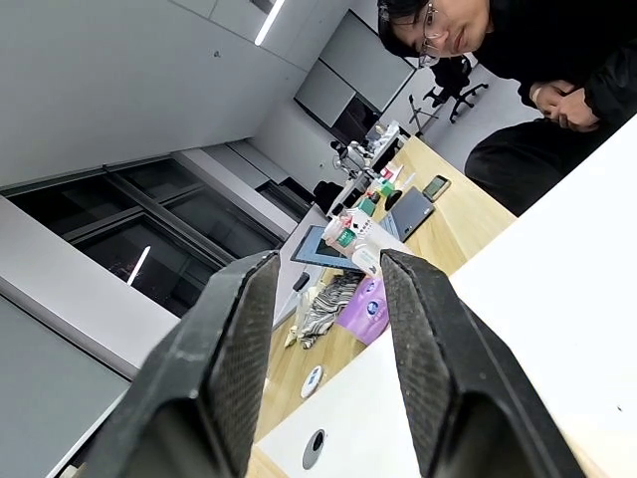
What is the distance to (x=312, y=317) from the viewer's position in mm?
950

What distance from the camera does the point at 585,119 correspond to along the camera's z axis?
71.7 centimetres

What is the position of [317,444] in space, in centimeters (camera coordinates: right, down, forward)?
(-1.3, 30.8, 47.2)

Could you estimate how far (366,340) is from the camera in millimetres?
572

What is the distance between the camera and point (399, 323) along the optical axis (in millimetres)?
81

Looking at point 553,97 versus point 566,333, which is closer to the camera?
point 566,333

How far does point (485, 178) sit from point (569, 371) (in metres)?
0.685

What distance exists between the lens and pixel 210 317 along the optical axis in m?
0.062

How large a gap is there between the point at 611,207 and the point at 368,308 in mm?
375

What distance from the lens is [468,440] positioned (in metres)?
0.056

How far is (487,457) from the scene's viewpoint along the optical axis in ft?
0.176

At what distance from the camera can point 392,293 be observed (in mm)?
89

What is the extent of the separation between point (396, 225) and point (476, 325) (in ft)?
2.938

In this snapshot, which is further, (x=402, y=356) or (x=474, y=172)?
(x=474, y=172)

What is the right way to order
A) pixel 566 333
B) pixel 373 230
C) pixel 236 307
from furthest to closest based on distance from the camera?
pixel 373 230 → pixel 566 333 → pixel 236 307

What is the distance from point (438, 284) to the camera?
7.1cm

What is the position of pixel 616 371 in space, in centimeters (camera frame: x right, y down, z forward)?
(20.5, 8.8, 20.9)

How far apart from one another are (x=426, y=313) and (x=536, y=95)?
105.1 centimetres

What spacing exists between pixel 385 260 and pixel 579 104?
938 millimetres

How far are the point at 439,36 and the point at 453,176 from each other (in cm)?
35.8

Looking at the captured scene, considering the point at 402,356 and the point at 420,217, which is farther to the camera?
the point at 420,217

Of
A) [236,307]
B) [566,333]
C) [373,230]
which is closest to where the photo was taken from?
[236,307]

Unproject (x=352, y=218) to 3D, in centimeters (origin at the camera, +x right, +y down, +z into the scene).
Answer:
(6.3, -6.5, 67.8)
